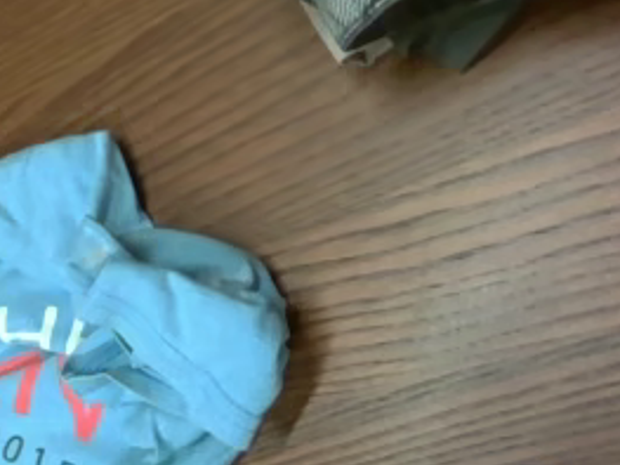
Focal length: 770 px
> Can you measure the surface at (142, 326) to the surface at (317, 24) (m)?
Estimated: 0.141m.
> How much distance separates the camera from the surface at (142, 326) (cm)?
It's about 31.1cm away.
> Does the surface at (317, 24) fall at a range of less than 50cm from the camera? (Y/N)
Y
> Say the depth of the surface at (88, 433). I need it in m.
Around 0.347m.
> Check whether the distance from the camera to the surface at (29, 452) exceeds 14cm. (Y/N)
Y
